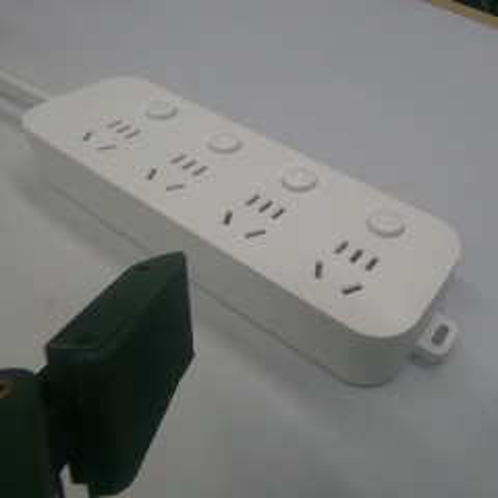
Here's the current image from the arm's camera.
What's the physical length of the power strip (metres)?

0.210 m

